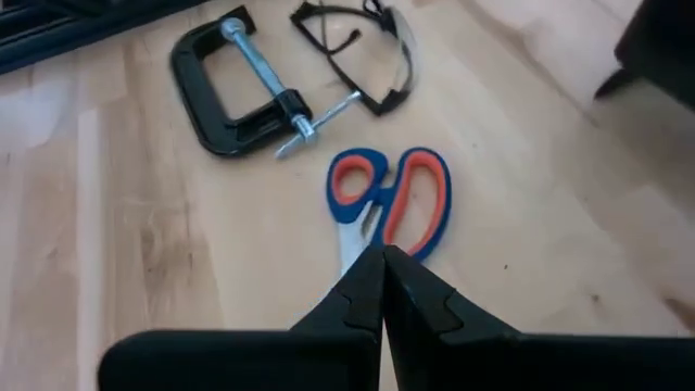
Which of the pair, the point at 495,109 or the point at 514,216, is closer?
the point at 514,216

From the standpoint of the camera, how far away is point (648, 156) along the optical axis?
0.22 meters

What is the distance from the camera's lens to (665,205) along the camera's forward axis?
0.663 ft

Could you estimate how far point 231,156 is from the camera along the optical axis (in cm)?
25.8

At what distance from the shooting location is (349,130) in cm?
25.6

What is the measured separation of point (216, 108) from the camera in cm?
26.6

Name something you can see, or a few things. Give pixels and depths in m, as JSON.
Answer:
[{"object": "scissors", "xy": [388, 206], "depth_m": 0.216}]

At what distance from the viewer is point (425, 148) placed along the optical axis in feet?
0.76

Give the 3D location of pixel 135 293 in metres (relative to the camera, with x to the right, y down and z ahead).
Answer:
(-0.133, 0.060, 0.217)

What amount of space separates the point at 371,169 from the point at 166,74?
0.22m

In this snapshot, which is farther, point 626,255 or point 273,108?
point 273,108

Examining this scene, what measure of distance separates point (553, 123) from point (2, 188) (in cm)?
41.3

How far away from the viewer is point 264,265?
0.707 feet

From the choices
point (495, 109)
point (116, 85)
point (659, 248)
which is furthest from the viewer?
point (116, 85)

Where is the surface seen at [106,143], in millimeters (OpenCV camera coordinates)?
(-194, -43, 281)

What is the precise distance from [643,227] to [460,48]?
0.18 m

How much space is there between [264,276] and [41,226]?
0.18 meters

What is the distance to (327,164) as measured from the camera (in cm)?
24.5
